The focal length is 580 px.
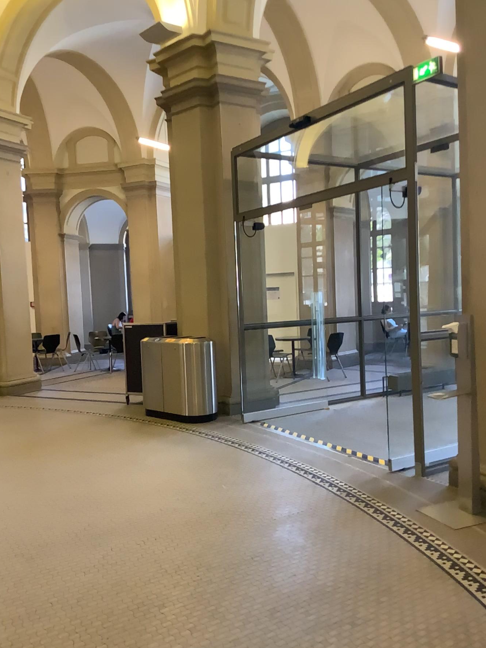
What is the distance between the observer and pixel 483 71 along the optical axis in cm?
384

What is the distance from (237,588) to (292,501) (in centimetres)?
127

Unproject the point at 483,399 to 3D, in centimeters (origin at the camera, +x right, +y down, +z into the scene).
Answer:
(157, 50, 378)

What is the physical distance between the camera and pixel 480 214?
3923mm

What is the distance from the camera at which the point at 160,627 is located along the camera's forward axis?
2.69 m

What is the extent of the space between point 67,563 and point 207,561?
804mm

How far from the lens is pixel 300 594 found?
9.57 feet

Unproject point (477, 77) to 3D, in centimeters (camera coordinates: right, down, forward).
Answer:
(158, -165, 387)

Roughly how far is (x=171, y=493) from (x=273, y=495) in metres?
0.78

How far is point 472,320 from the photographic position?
388 centimetres

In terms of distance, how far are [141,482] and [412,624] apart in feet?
8.61

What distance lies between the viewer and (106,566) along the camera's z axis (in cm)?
330

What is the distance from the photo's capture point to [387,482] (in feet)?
14.7

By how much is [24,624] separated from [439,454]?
329cm

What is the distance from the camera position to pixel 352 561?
10.6 feet

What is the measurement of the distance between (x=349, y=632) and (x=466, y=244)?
262 cm

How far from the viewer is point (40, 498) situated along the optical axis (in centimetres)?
443

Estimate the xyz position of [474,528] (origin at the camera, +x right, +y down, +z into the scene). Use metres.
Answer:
(1.44, 1.27, 3.61)
